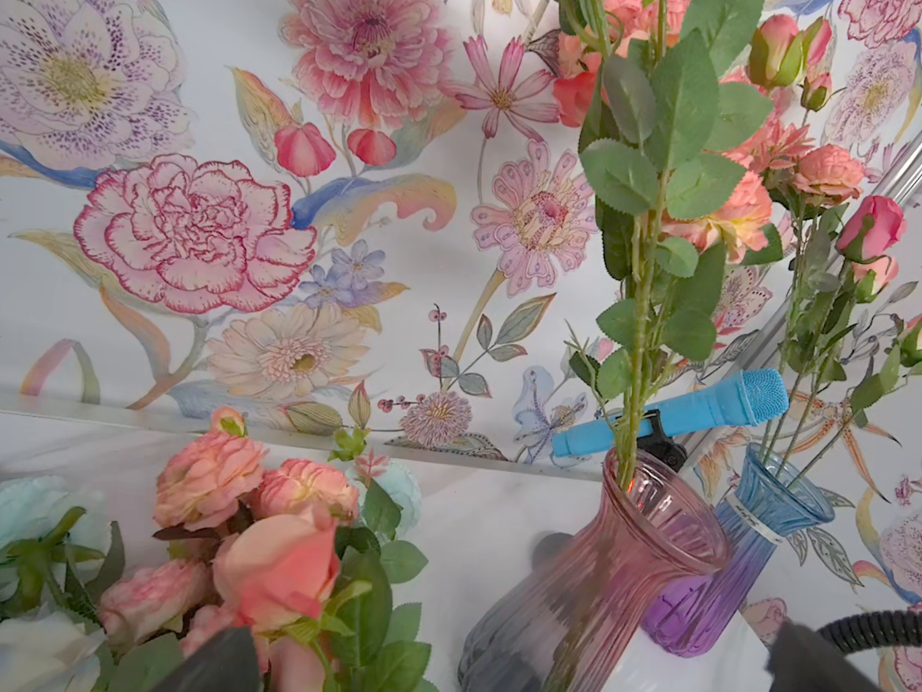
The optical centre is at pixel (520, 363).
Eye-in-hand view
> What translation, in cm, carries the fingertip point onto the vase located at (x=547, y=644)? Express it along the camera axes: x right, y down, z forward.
(2.1, 13.4, 27.2)
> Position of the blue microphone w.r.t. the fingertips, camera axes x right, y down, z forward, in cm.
(20.5, -1.5, 37.7)
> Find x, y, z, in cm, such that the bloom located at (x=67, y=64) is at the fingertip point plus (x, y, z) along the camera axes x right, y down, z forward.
(-27.9, -22.1, 23.5)
